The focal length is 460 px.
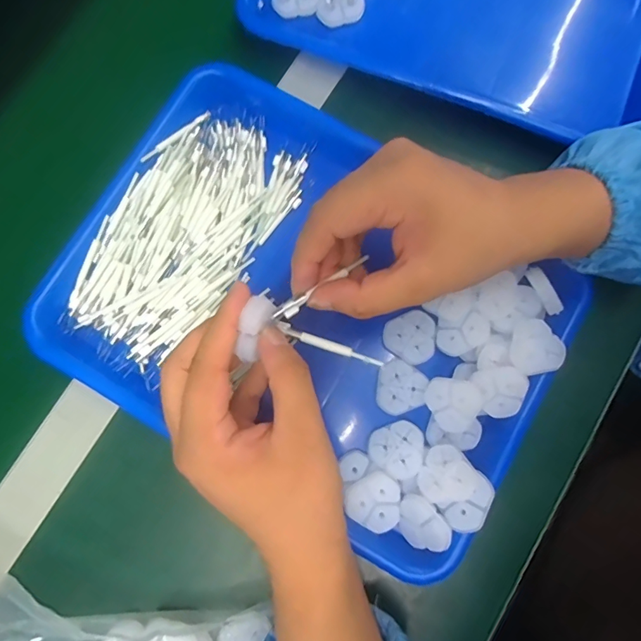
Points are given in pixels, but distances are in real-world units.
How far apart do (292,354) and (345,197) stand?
0.085 meters

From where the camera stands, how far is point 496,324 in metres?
0.312

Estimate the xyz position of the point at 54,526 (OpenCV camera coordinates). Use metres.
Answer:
(-0.186, 0.144, 0.318)

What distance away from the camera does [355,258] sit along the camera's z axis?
277 millimetres

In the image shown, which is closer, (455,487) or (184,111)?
(455,487)

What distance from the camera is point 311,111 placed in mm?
334

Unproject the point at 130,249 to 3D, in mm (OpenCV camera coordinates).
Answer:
(-133, -49, 318)

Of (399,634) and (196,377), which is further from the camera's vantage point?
(399,634)

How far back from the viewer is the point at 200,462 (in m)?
0.221

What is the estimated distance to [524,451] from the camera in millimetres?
346

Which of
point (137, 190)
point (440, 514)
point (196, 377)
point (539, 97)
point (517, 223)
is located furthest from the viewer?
point (539, 97)

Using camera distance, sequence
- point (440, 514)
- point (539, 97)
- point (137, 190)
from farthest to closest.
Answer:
point (539, 97)
point (137, 190)
point (440, 514)

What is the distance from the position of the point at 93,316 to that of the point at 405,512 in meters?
0.250

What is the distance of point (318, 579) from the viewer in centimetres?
23.2

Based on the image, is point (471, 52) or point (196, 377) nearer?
point (196, 377)

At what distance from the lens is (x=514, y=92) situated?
1.196 ft

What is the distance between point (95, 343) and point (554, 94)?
15.82 inches

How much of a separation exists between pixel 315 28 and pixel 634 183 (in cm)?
26.6

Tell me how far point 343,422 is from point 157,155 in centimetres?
26.3

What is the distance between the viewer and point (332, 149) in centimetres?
33.5

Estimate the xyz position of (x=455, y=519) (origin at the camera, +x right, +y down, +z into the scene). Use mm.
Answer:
(84, 124, 284)

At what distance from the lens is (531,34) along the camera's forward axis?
37.5 centimetres

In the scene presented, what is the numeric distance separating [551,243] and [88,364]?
0.302m
